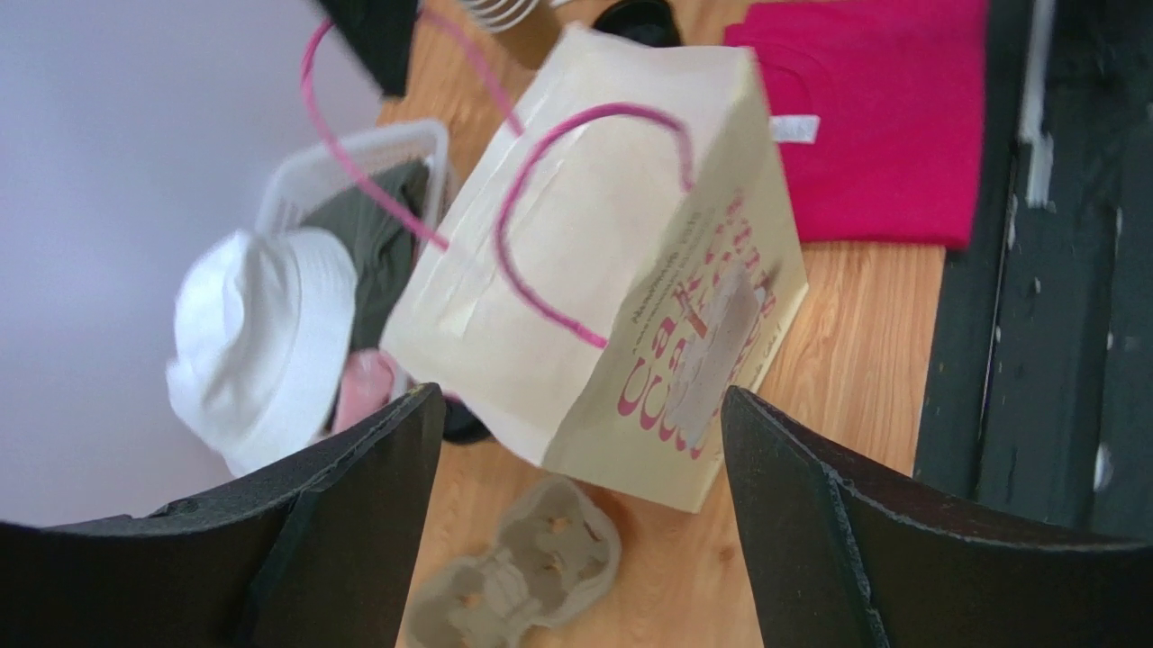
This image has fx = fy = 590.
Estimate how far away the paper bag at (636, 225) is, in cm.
25.1
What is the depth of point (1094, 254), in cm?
40.8
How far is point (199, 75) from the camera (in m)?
0.612
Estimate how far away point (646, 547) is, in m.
0.474
